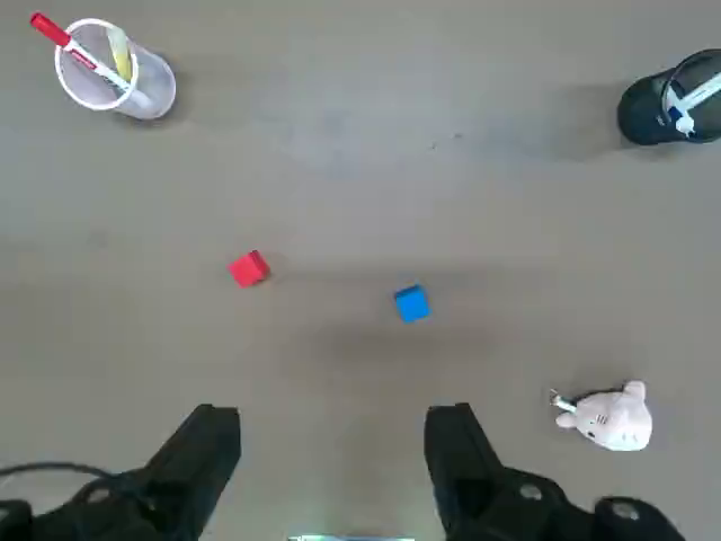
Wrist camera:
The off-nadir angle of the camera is 12°.
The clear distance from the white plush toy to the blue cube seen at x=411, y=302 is 21.1 centimeters.
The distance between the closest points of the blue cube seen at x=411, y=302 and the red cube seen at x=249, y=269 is 16.9 centimeters.
